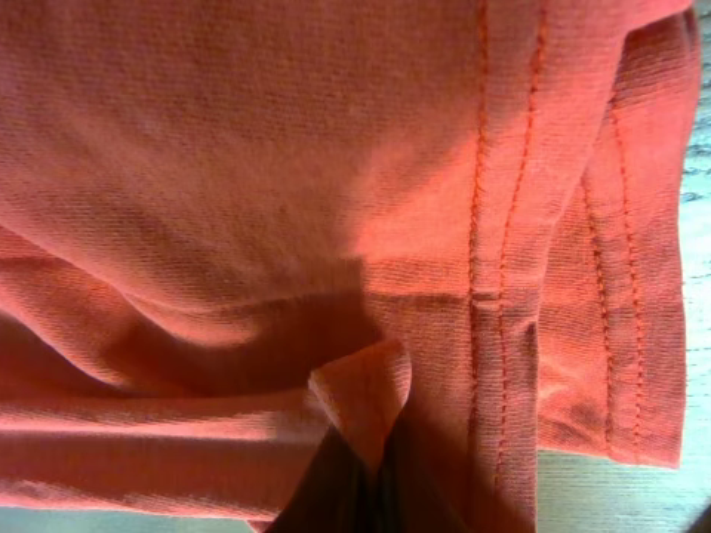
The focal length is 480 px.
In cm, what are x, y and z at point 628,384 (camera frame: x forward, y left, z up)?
(10.1, -5.8, -2.5)

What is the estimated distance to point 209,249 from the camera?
9.2cm

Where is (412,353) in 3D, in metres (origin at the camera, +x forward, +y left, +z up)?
(0.100, -0.012, -0.018)

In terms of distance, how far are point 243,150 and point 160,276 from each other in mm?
35

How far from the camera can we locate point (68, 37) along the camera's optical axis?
7.0cm

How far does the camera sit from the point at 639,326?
9.3cm

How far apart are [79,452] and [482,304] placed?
0.385 feet

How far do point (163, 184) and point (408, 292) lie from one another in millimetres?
50

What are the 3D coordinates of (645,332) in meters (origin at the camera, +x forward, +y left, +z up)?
(0.094, -0.058, -0.013)

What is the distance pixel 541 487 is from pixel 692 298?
86 mm

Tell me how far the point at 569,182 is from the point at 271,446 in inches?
3.57

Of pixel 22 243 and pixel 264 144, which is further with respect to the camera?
pixel 22 243

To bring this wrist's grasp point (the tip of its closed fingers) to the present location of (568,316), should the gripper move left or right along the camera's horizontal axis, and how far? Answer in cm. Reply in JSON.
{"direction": "right", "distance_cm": 4.1}

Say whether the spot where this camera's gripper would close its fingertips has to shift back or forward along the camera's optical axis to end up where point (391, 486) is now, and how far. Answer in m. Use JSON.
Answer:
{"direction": "back", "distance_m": 0.030}

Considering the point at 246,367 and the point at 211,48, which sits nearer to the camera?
the point at 211,48

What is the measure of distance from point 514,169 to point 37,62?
0.074 metres

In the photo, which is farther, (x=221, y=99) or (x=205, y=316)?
(x=205, y=316)

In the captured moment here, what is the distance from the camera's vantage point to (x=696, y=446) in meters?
0.125

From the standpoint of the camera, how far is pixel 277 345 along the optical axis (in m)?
0.108

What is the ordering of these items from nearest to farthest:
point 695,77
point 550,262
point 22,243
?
1. point 695,77
2. point 550,262
3. point 22,243

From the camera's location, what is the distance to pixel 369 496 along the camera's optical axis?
7.5 centimetres

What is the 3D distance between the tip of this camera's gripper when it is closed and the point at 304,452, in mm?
28

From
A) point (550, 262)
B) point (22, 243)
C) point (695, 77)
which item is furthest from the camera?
point (22, 243)

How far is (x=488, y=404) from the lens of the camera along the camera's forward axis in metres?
0.102

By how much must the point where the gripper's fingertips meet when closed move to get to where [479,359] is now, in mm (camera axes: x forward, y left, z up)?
(4, -23, 15)

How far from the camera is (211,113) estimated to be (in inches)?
2.87

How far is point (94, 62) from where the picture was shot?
0.071 metres
